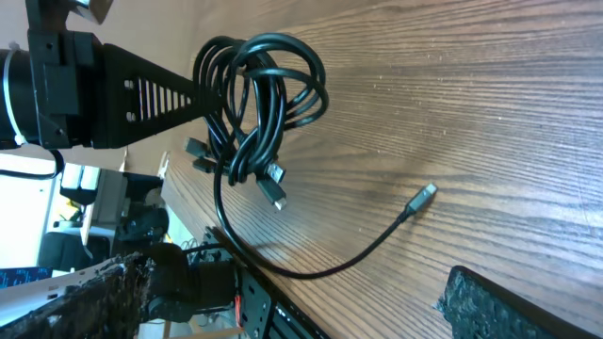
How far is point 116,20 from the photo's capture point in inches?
30.13

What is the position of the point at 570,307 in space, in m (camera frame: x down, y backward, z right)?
(0.085, -0.186, 0.166)

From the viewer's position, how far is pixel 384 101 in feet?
1.040

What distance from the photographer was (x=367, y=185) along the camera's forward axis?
31.9 cm

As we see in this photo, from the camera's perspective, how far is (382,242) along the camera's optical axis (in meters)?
0.295

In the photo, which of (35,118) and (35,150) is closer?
(35,118)

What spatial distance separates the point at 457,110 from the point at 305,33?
0.270 m

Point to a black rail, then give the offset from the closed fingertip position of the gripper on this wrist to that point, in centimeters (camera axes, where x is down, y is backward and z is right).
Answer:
[273,311], offset (14.2, -28.1, -3.1)

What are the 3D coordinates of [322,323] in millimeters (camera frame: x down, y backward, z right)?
(174, -340, 27)

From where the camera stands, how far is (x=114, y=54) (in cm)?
18.9

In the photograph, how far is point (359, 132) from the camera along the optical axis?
1.107 feet

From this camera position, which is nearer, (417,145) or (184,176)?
(417,145)

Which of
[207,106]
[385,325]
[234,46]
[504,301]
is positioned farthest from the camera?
[385,325]

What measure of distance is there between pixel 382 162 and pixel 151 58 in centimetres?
77.3

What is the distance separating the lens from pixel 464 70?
10.14 inches

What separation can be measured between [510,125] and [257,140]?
18.5 centimetres

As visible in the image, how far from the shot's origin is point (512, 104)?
0.226 m

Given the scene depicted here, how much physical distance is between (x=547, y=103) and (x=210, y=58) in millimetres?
238
